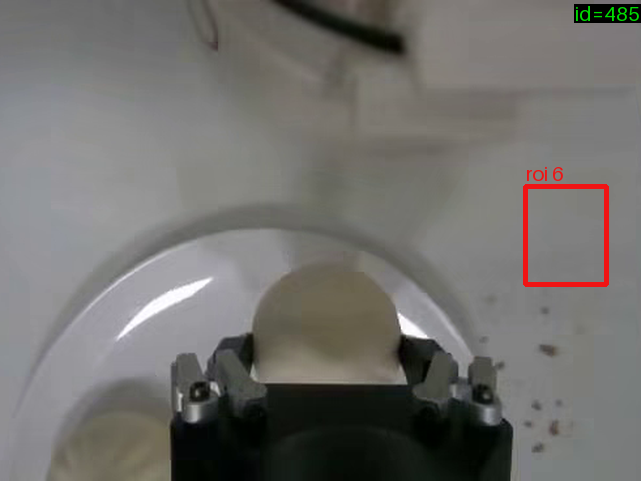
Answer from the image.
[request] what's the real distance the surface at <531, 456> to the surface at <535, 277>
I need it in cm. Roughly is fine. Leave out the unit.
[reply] 13
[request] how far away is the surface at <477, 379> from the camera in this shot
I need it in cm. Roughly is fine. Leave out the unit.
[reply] 17
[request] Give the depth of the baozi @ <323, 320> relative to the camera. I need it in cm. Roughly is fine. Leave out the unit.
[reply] 22
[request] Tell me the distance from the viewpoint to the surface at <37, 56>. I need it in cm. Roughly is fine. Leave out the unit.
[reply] 31
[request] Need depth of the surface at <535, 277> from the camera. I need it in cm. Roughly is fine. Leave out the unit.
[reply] 34
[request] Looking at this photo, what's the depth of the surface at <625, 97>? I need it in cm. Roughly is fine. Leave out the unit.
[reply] 37
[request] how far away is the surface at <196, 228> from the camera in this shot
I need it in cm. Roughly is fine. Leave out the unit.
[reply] 31
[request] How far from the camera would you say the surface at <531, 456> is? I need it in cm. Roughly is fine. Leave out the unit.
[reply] 32
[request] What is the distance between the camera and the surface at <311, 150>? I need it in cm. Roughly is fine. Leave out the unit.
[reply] 33
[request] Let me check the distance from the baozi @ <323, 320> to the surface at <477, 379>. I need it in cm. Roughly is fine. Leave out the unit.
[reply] 8
